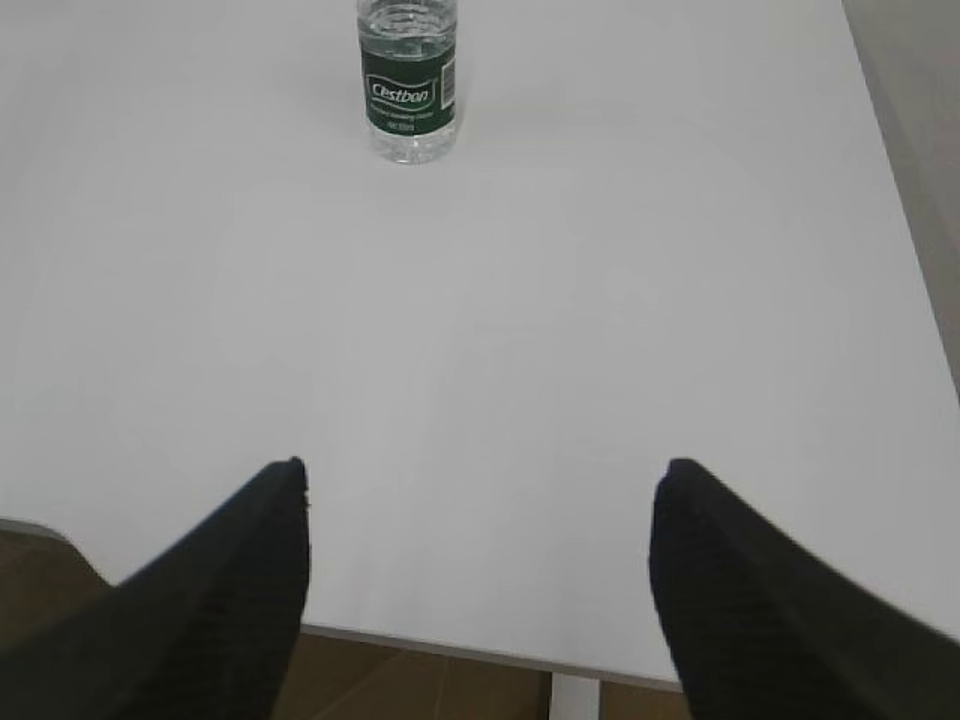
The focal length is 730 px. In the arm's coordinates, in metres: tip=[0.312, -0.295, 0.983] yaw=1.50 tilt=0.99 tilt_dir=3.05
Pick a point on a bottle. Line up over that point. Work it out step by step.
Bottle: pixel (408, 80)
Where the gripper would land: (446, 677)
Offset right in the image ≈ -0.028 m
Offset up in the image ≈ 0.322 m
Image right, in the arm's axes = (cos(yaw), sin(yaw)) = (cos(1.50), sin(1.50)) = (0.071, 0.997)
Image up, in the arm's axes = (-sin(yaw), cos(yaw)) = (-0.997, 0.071)
Move = offset right × image right + offset up × image up = -0.028 × (0.071, 0.997) + 0.322 × (-0.997, 0.071) = (-0.323, -0.005) m
Goal = tip + move = (0.312, -0.295) + (-0.323, -0.005) = (-0.011, -0.300) m
Length of the move = √((-0.323)² + (-0.005)²) = 0.323 m
Lined up before the move (within 0.02 m)? 0.323 ≥ 0.02, so no
